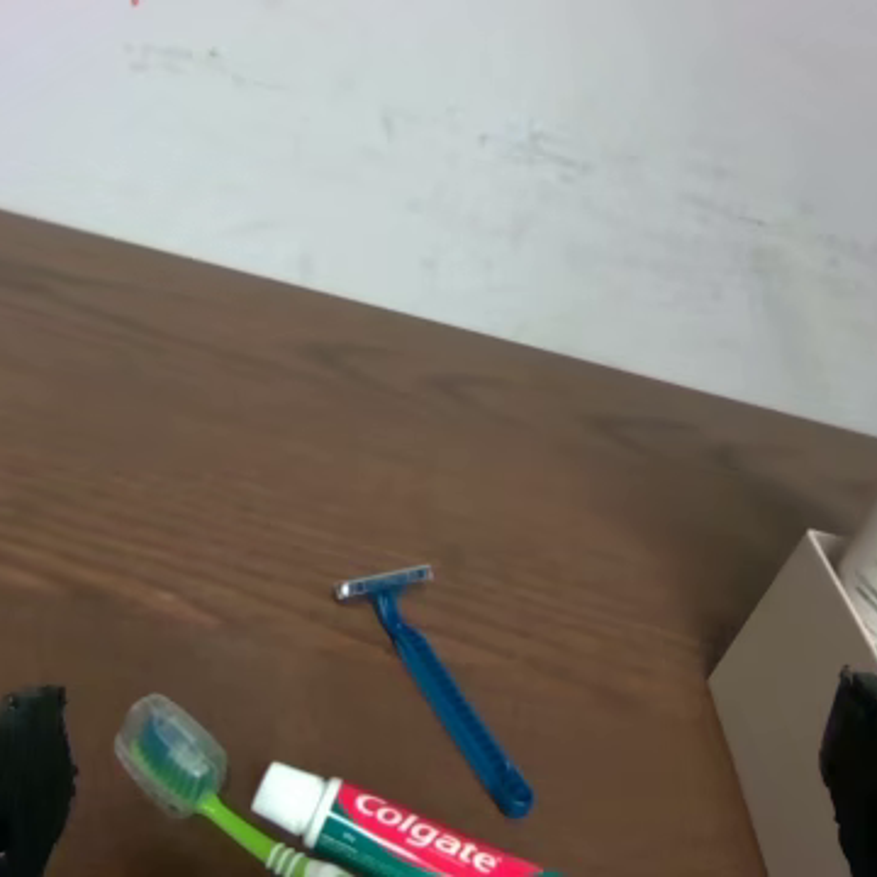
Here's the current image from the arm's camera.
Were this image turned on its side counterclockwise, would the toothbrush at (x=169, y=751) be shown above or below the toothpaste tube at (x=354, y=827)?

below

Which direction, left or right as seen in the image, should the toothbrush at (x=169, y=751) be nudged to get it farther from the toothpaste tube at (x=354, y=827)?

left

